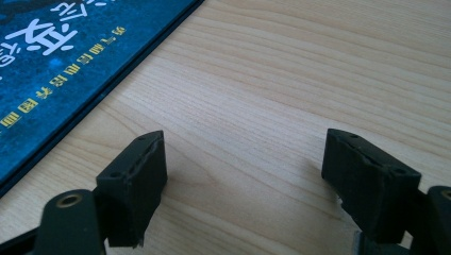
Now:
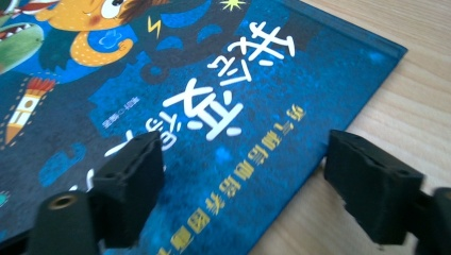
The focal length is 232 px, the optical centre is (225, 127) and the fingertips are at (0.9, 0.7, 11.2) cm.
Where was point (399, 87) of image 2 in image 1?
[204, 13]
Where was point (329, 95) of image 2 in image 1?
[145, 17]
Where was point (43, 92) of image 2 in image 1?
out of view
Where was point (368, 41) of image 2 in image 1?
out of view
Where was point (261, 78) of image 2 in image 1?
[95, 13]
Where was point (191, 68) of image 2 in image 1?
[36, 12]
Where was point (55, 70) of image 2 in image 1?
out of view
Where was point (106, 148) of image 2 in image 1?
out of view
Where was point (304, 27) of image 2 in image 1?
out of view
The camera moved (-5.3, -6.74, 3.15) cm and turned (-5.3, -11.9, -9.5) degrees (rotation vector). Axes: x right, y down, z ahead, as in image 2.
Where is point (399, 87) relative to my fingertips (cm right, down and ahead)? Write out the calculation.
Same point in image 1: (204, 13)
Lens distortion: small
Without the rotation = (204, 13) rotated by (5.3, 11.9, 9.5) degrees = (275, -14)
Disparity in x = 275 − 399 = -124 px
Pixels from centre = 275 − 225 = 50 px
Depth = (focal length × move right − pixels from centre × move ahead) / disparity = (232 × (-5.3) − 50 × 3.15) / (-124) = (-1229.6 − 157.5) / (-124) = -1387.1 / (-124) = 11.2 cm
Right of the camera = (x − centre x) × depth / focal length = (399 − 225) × 11.2 / 232 = 8.4 cm
Down from the camera = (y − centre y) × depth / focal length = (87 − 127) × 11.2 / 232 = -1.9 cm
Offset = (right, down, depth) − fingertips = (8.4, -1.9, 11.2) − (0.9, 0.7, 11.2) = (7.5, -2.6, 0.0) cm
Between the fingers? no
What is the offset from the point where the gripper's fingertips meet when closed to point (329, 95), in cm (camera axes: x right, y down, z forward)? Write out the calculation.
Same point in image 1: (145, 17)
Lens distortion: small
Without the rotation = (145, 17) rotated by (5.3, 11.9, 9.5) degrees = (214, -13)
Disparity in x = 214 − 329 = -115 px
Pixels from centre = 214 − 225 = -11 px
Depth = (focal length × move right − pixels from centre × move ahead) / disparity = (232 × (-5.3) − (-11) × 3.15) / (-115) = (-1229.6 − (-34.65)) / (-115) = -1194.95 / (-115) = 10.4 cm
Right of the camera = (x − centre x) × depth / focal length = (329 − 225) × 10.4 / 232 = 4.7 cm
Down from the camera = (y − centre y) × depth / focal length = (95 − 127) × 10.4 / 232 = -1.4 cm
Offset = (right, down, depth) − fingertips = (4.7, -1.4, 10.4) − (0.9, 0.7, 11.2) = (3.8, -2.1, -0.8) cm
Between the fingers? no
